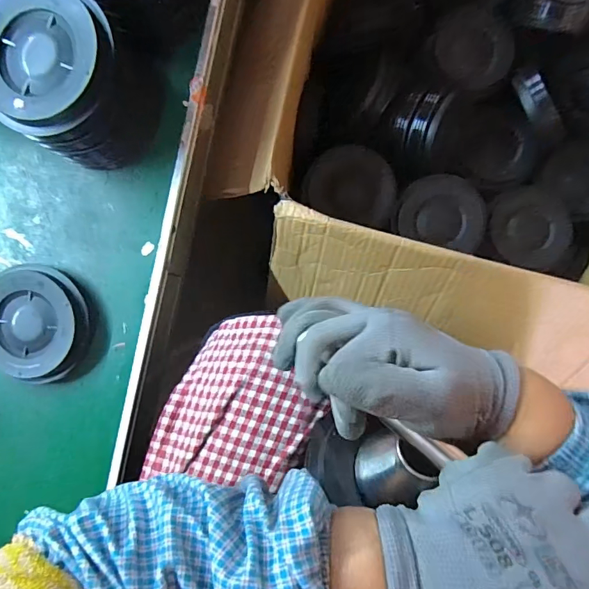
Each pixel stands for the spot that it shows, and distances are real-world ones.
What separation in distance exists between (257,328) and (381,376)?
0.556ft

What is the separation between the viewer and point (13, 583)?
20.1 cm

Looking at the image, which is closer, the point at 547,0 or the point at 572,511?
the point at 572,511

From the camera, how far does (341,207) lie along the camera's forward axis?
59.6cm

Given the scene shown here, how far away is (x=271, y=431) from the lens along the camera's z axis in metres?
0.340

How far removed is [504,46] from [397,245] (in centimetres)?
37.1

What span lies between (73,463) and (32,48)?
39.7cm

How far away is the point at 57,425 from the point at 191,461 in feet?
0.692

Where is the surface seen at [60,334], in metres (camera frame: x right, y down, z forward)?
(-0.239, 0.042, 0.429)

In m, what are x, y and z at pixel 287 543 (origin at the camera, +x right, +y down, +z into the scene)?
(-0.004, 0.118, 0.199)

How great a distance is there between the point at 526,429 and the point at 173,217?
36.1 cm

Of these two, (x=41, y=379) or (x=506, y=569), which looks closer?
(x=506, y=569)

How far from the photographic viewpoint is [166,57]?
435 mm

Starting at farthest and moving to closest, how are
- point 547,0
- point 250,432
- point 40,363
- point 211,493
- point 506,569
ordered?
point 547,0 → point 40,363 → point 250,432 → point 211,493 → point 506,569

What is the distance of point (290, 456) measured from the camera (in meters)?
0.337

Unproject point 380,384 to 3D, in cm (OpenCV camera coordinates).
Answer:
(4.2, 4.5, 21.8)

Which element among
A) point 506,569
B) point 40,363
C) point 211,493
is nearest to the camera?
point 506,569

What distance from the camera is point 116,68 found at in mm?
424

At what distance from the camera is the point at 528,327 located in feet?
1.630

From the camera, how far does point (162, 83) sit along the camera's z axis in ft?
1.454

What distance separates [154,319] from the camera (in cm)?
45.4

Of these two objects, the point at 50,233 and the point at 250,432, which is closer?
the point at 250,432

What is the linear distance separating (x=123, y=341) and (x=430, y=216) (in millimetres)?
418
